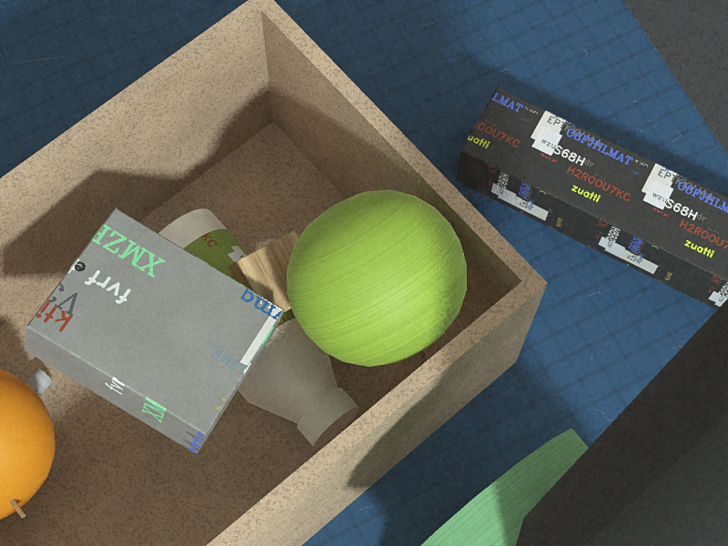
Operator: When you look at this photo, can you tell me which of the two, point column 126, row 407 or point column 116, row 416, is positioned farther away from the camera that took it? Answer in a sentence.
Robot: Out of point column 126, row 407 and point column 116, row 416, the one further from the camera is point column 116, row 416.
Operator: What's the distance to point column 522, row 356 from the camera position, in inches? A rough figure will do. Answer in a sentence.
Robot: In this image, the depth of point column 522, row 356 is roughly 28 inches.
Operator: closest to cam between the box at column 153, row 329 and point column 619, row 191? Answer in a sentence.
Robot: The box at column 153, row 329 and point column 619, row 191 differ in depth, and the closer of them is the box at column 153, row 329.
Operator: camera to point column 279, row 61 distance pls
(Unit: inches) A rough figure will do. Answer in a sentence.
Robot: In this image, the depth of point column 279, row 61 is roughly 27 inches.
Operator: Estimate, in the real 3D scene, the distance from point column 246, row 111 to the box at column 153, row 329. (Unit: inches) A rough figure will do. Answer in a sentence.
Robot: The distance from point column 246, row 111 to the box at column 153, row 329 is 7 inches.
